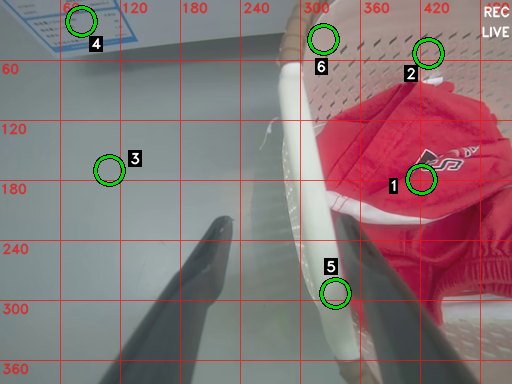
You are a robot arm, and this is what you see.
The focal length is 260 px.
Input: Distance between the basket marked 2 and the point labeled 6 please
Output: 4.5 in
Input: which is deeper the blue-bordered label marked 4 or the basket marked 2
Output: The blue-bordered label
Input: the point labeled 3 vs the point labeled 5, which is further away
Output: The point labeled 3
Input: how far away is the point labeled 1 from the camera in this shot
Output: 7.0 in
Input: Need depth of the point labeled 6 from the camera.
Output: 5.6 in
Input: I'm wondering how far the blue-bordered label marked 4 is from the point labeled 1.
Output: 11.7 in
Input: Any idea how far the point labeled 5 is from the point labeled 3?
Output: 9.7 in
